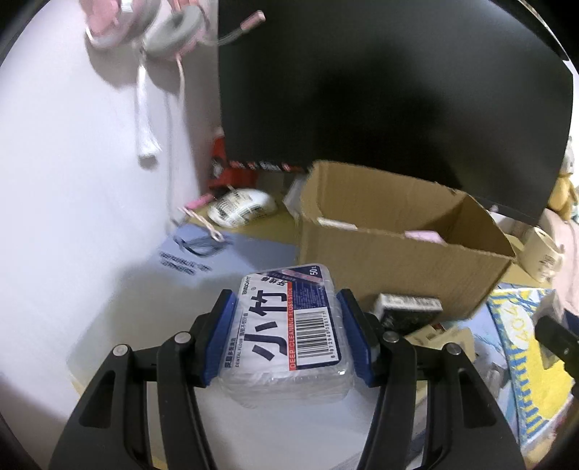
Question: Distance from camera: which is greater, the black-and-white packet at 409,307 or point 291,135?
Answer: point 291,135

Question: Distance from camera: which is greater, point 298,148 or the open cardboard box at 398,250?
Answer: point 298,148

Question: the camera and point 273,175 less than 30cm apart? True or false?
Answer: false

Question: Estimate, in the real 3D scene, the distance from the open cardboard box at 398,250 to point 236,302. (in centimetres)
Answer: 12.2

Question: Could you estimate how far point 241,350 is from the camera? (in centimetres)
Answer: 8.2

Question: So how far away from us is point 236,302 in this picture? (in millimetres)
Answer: 111

